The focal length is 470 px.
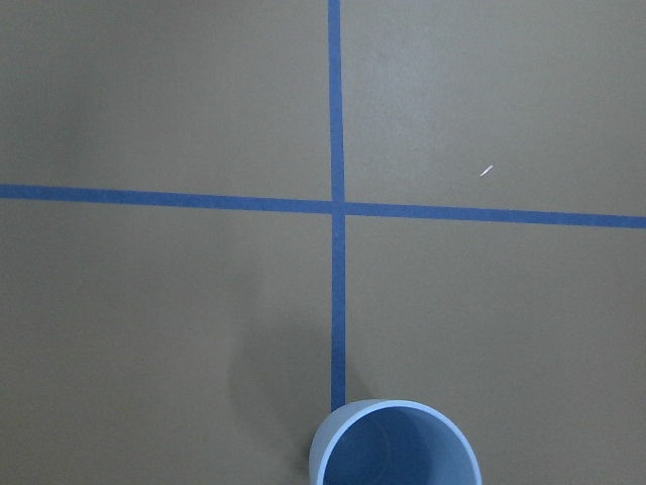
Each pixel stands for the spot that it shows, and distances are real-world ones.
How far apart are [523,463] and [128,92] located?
39.4 cm

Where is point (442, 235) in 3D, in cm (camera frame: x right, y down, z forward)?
(9.1, -0.7, 36.0)

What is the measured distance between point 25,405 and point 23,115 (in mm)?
202

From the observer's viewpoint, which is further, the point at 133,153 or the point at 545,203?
the point at 545,203

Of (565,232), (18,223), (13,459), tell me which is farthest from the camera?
(565,232)

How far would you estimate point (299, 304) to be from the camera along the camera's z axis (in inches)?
13.15

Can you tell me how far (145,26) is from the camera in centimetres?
36.7

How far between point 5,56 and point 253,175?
204 millimetres

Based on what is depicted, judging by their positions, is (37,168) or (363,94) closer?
(37,168)

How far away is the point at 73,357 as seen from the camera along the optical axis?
0.31 m

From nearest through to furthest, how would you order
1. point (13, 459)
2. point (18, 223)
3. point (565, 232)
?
point (13, 459)
point (18, 223)
point (565, 232)

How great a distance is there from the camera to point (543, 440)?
336 millimetres

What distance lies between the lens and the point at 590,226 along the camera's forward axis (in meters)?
0.38

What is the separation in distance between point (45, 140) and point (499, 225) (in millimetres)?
344

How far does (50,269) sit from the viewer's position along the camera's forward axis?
0.32 m

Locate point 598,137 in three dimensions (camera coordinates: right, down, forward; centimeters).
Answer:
(23.4, -9.1, 39.9)

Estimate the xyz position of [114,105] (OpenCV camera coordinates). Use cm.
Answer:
(-15.5, -10.4, 34.9)

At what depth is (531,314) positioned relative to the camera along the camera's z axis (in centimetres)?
35.6

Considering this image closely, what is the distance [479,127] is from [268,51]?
0.18 meters

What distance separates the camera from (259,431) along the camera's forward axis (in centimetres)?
31.2

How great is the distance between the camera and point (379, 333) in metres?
0.34

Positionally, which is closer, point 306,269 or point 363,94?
point 306,269

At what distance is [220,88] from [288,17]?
8.6 centimetres
